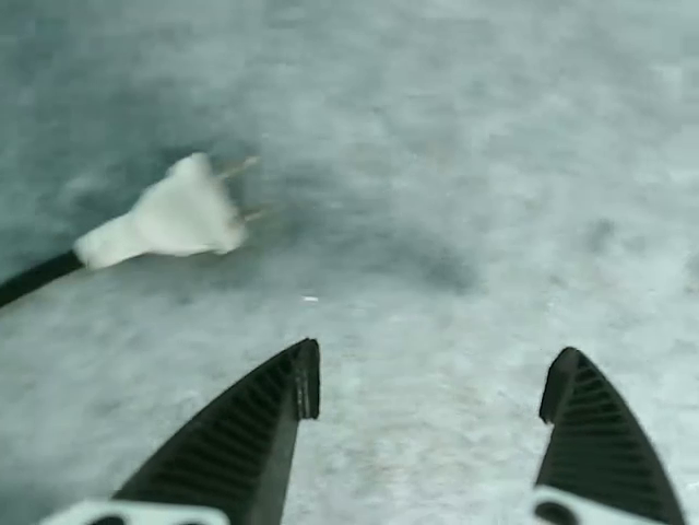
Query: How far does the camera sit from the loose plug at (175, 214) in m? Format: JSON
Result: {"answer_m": 0.129}
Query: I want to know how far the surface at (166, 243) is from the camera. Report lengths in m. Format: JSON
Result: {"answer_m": 0.131}
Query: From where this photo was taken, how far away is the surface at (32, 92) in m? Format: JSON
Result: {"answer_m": 0.117}
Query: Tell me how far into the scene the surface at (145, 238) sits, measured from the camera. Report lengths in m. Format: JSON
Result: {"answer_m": 0.130}
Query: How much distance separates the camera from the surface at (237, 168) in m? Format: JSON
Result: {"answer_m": 0.126}
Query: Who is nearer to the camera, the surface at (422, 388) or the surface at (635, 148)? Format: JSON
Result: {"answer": "surface at (635, 148)"}
